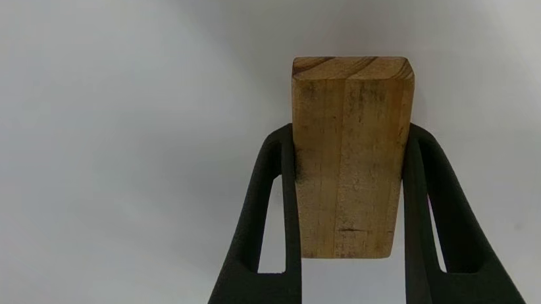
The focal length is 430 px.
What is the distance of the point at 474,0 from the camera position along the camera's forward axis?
0.444ft

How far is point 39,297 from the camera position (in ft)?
0.67

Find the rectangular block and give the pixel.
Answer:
(350, 154)

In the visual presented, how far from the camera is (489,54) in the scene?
0.14m

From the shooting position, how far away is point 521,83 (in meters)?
0.15
